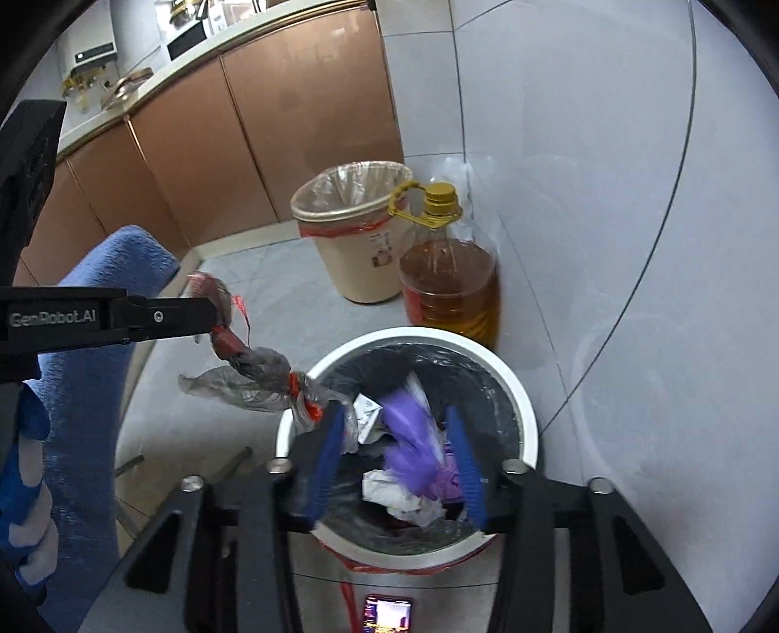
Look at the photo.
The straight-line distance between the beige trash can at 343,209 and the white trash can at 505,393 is 421 millimeters.
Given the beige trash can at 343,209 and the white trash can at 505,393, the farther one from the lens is the beige trash can.
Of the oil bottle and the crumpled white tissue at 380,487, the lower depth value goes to the crumpled white tissue.
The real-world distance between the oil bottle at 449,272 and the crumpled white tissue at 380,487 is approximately 312 millimeters.
